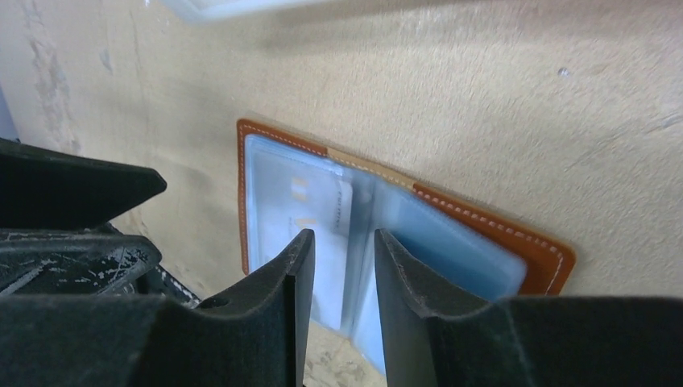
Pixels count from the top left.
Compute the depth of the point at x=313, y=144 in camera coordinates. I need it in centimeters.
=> 16.0 cm.
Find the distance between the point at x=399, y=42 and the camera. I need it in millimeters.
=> 123 mm.
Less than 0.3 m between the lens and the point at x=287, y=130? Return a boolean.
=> True
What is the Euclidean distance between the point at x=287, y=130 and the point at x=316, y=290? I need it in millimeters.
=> 86 mm.
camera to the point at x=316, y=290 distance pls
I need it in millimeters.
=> 188 mm.
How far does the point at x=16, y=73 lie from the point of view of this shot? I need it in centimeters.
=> 40.3 cm.
